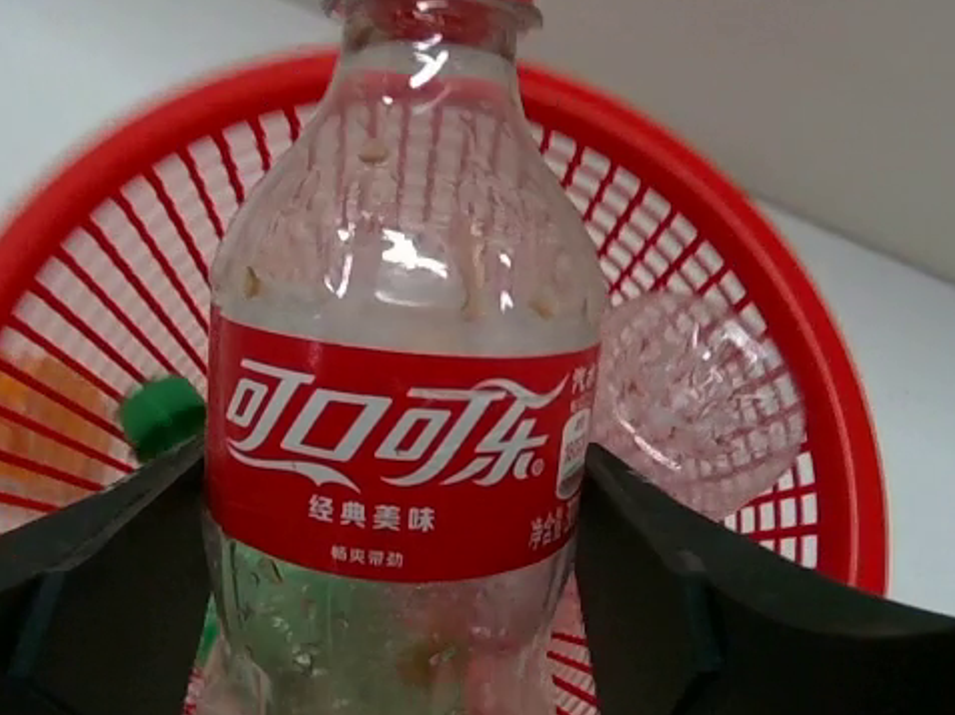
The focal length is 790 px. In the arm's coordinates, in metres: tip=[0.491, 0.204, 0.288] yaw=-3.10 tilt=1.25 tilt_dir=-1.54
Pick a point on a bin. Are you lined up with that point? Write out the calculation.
Bin: pixel (827, 463)
Going straight down, the gripper lands at: (395, 461)
Error right in the image: about 0.116 m
Error up in the image: about 0.016 m
Image right, in the arm's axes = (cos(yaw), sin(yaw)) = (cos(-3.10), sin(-3.10)) = (-0.999, -0.042)
Image up, in the arm's axes = (-sin(yaw), cos(yaw)) = (0.042, -0.999)
Move = error right * image right + error up * image up = 0.116 * (-0.999, -0.042) + 0.016 * (0.042, -0.999) = (-0.115, -0.021) m
Target = tip + move = (0.491, 0.204) + (-0.115, -0.021) = (0.376, 0.183) m
Distance to move = sqrt((-0.115)^2 + (-0.021)^2) = 0.117 m
Lined up (within 0.02 m)? 0.117 >= 0.02, so no
